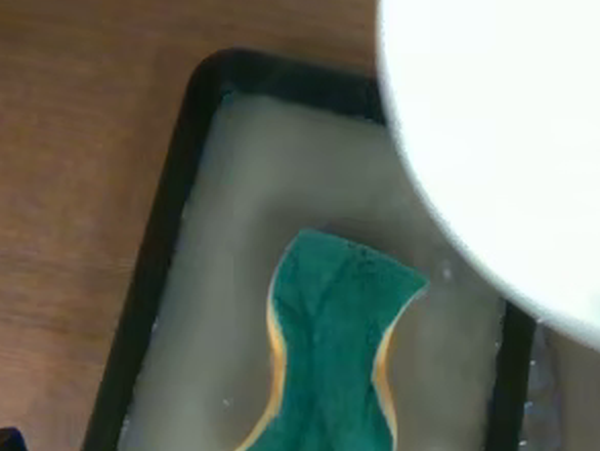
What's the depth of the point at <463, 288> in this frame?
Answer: 34.3 cm.
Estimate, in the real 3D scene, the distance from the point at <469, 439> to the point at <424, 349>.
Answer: 4.9 cm.
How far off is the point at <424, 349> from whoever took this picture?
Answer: 33.7 cm.
